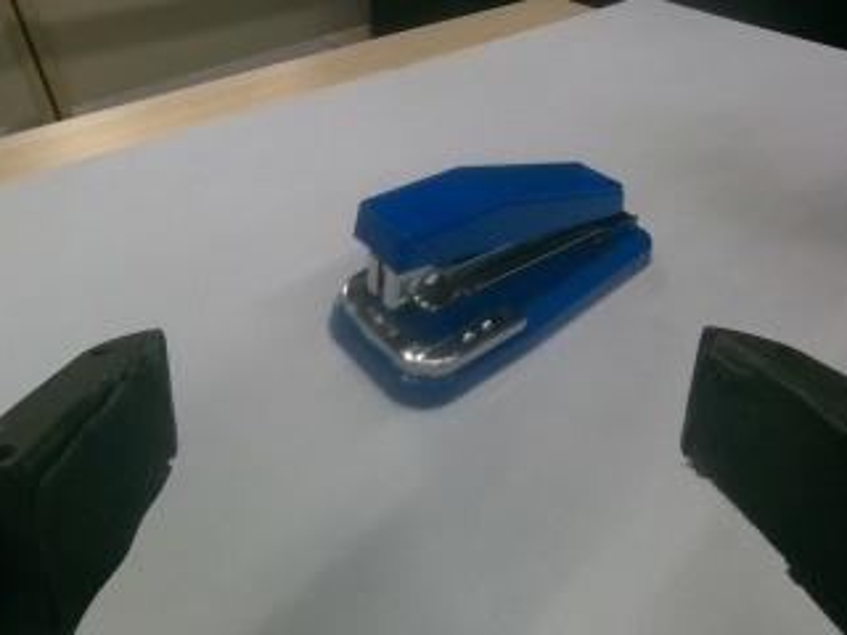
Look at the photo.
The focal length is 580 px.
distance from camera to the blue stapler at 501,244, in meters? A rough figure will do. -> 0.19 m
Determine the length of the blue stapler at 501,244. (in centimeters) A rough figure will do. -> 12 cm
